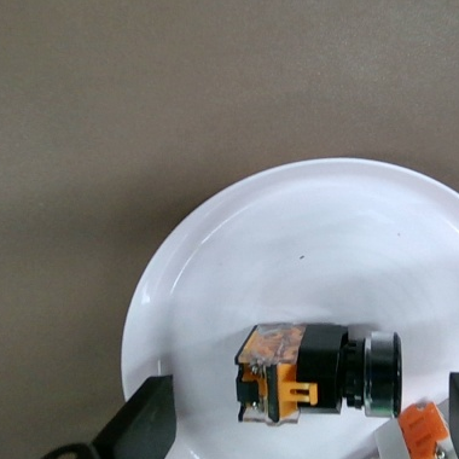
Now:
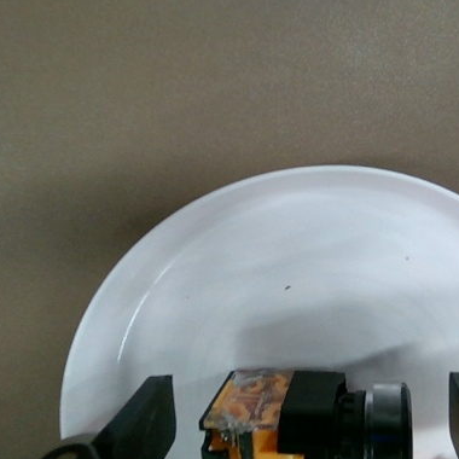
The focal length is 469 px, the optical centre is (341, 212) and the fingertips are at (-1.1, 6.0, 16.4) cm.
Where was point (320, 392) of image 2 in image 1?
[328, 338]
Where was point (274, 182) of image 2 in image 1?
[292, 172]
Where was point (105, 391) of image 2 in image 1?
[154, 340]
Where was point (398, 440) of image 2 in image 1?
[390, 375]
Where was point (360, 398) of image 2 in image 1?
[361, 343]
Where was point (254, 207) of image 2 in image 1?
[275, 191]
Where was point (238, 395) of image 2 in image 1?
[263, 341]
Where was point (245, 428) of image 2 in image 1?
[271, 362]
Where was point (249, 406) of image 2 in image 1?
[272, 348]
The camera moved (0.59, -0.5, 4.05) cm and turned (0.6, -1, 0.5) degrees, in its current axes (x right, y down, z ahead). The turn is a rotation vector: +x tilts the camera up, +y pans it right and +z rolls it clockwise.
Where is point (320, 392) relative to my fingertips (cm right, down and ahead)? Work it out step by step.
Same point in image 1: (328, 338)
Lens distortion: small
Corrected for the turn = (328, 338) rotated by (-0.6, 1, -0.5) degrees = (337, 343)
Parallax in y = 343 - 392 = -49 px
Pixels from centre = 343 - 212 = 131 px
Depth = (focal length * move down - pixels from centre * move ahead) / parallax = (469 * (-0.5) - 131 * 4.05) / (-49) = (-234.5 - 530.55) / (-49) = -765.05 / (-49) = 15.6 cm
Right of the camera = (x - centre x) * depth / focal length = (320 - 341) * 15.6 / 469 = -0.7 cm
Down from the camera = (y - centre y) * depth / focal length = (392 - 212) * 15.6 / 469 = 6.0 cm
From the fingertips = (right, down, depth) - fingertips = (-0.7, 6.0, 15.6) - (-1.1, 6.0, 16.4) = (0.4, 0.0, -0.8) cm
Would closing now pinch that exact spot? yes
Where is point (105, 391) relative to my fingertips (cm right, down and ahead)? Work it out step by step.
Same point in image 1: (154, 340)
Lens distortion: small
Corrected for the turn = (154, 340) rotated by (-0.6, 1, -0.5) degrees = (164, 346)
Parallax in x = 164 - 105 = 59 px
Pixels from centre = 164 - 341 = -177 px
Depth = (focal length * move right - pixels from centre * move ahead) / parallax = (469 * 0.59 - (-177) * 4.05) / 59 = (276.71 - (-716.85)) / 59 = 993.56 / 59 = 16.8 cm
Right of the camera ≈ -8.6 cm
Down from the camera ≈ 6.5 cm
From the fingertips = (right, down, depth) - fingertips = (-8.6, 6.5, 16.8) - (-1.1, 6.0, 16.4) = (-7.5, 0.5, 0.4) cm
Would closing now pinch that exact spot? no
